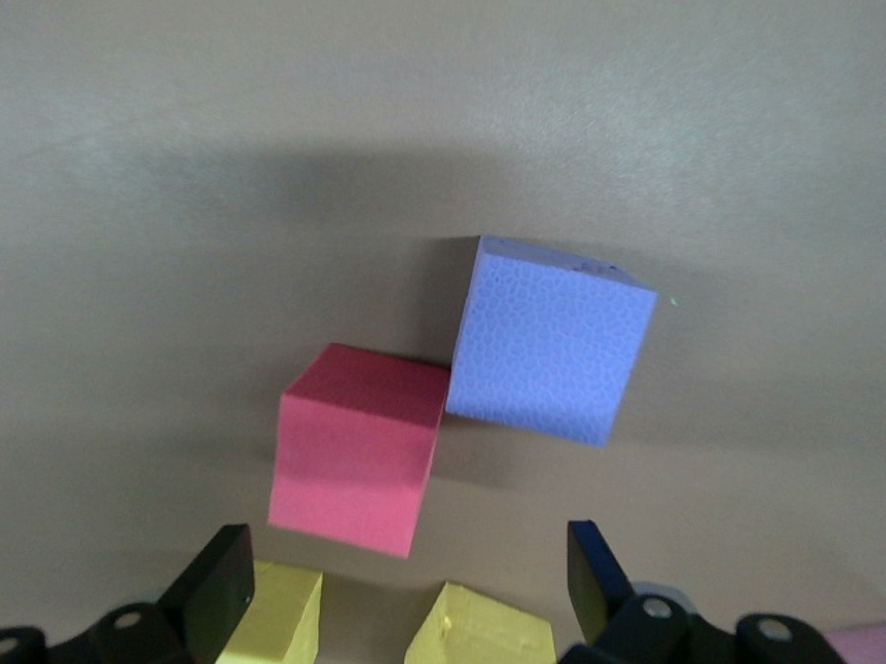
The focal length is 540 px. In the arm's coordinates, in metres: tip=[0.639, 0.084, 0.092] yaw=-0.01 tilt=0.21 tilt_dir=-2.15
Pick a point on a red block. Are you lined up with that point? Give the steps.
Red block: at (357, 450)
Spot straight below the gripper: (427, 465)
Gap right in the image ≈ -0.026 m
Gap up in the image ≈ 0.005 m
Image right, in the arm's axes = (cos(yaw), sin(yaw)) = (cos(-0.01), sin(-0.01)) = (1.000, -0.010)
Image up, in the arm's axes = (-sin(yaw), cos(yaw)) = (0.010, 1.000)
Move = gap right * image right + gap up * image up = -0.026 * (1.000, -0.010) + 0.005 * (0.010, 1.000) = (-0.026, 0.005) m
Goal = tip + move = (0.639, 0.084) + (-0.026, 0.005) = (0.613, 0.089) m
Length of the move = sqrt((-0.026)^2 + 0.005^2) = 0.026 m
Lined up (within 0.02 m)? 0.026 >= 0.02, so no
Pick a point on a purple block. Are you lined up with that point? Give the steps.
Purple block: at (550, 340)
Spot straight below the gripper: (427, 465)
Gap right in the image ≈ 0.043 m
Gap up in the image ≈ 0.049 m
Image right, in the arm's axes = (cos(yaw), sin(yaw)) = (cos(-0.01), sin(-0.01)) = (1.000, -0.010)
Image up, in the arm's axes = (-sin(yaw), cos(yaw)) = (0.010, 1.000)
Move = gap right * image right + gap up * image up = 0.043 * (1.000, -0.010) + 0.049 * (0.010, 1.000) = (0.043, 0.049) m
Goal = tip + move = (0.639, 0.084) + (0.043, 0.049) = (0.682, 0.133) m
Length of the move = sqrt(0.043^2 + 0.049^2) = 0.065 m
Lined up (within 0.02 m)? 0.065 >= 0.02, so no
